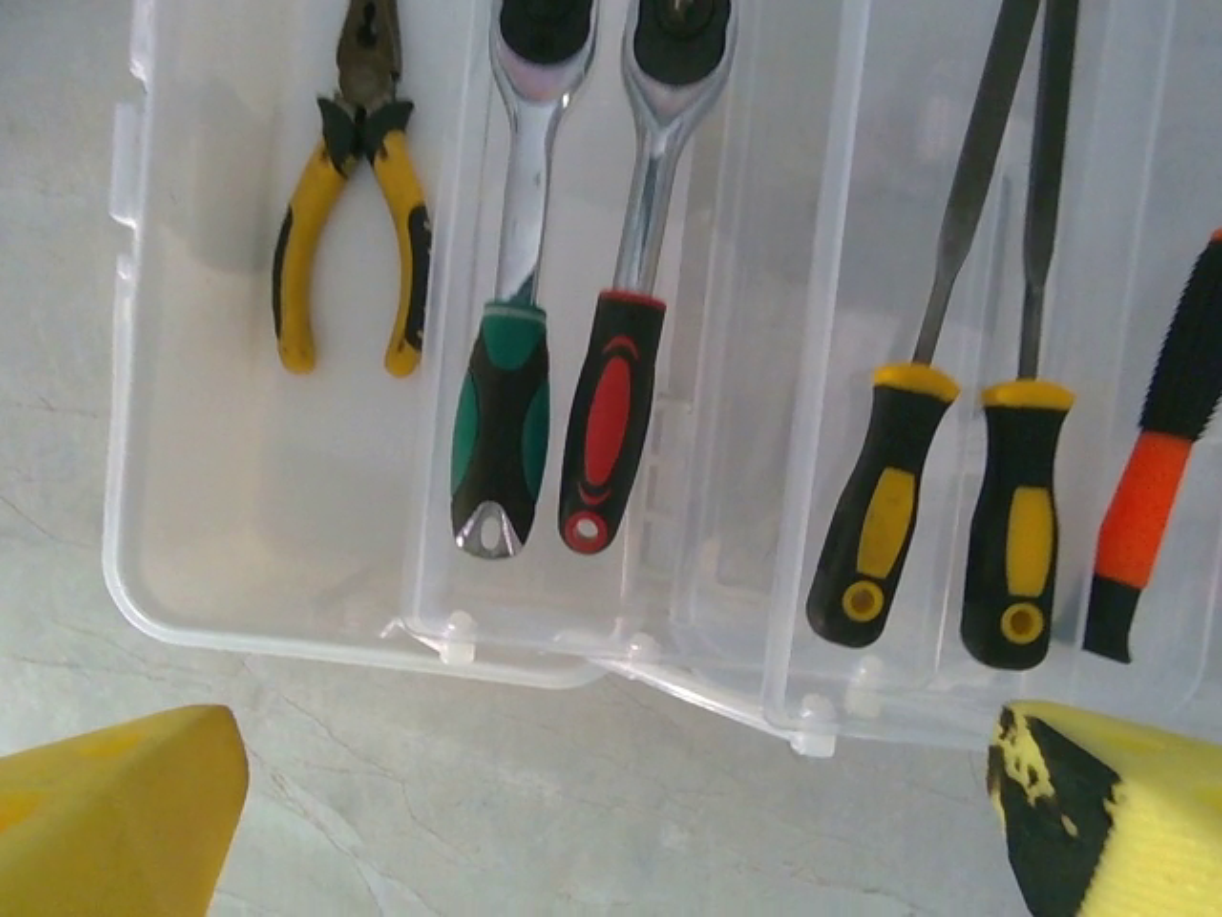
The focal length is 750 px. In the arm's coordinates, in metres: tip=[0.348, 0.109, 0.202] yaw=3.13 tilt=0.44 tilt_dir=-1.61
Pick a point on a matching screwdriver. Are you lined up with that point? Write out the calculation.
Matching screwdriver: pixel (1007, 597)
Where the gripper would land: (608, 582)
Error right in the picture ≈ 0.082 m
Error up in the picture ≈ 0.004 m
Picture right, in the arm's axes = (cos(yaw), sin(yaw)) = (cos(3.13), sin(3.13)) = (-1.000, 0.012)
Picture up, in the arm's axes = (-sin(yaw), cos(yaw)) = (-0.012, -1.000)
Move = error right × picture right + error up × picture up = 0.082 × (-1.000, 0.012) + 0.004 × (-0.012, -1.000) = (-0.082, -0.003) m
Target = tip + move = (0.348, 0.109) + (-0.082, -0.003) = (0.266, 0.106) m
Distance to move = √((-0.082)² + (-0.003)²) = 0.082 m
Lined up (within 0.02 m)? 0.082 ≥ 0.02, so no
